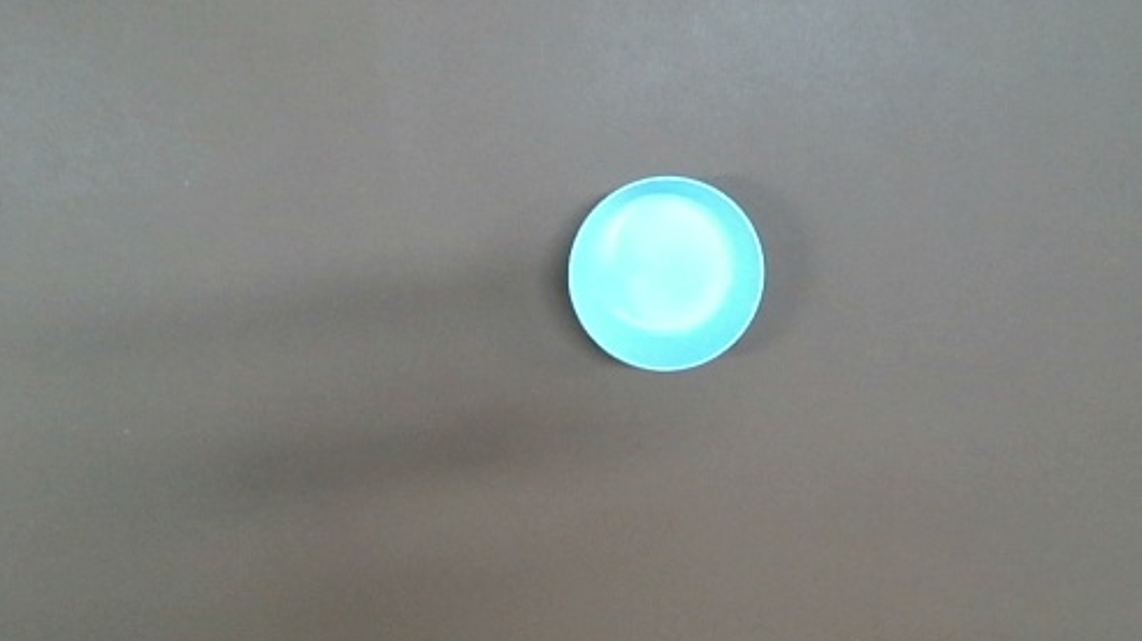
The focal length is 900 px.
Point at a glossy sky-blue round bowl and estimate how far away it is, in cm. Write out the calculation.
Position in the image: (667, 275)
Edge pixels: (567, 274), (764, 274)
Apparent size = 764 - 567 = 197 px
True size: about 12.5 cm
Depth = focal length * true size / apparent size = 900 * 12.5 / 197 = 57.1 cm
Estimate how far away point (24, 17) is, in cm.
56.0
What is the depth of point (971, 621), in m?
0.647
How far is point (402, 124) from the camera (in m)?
0.572
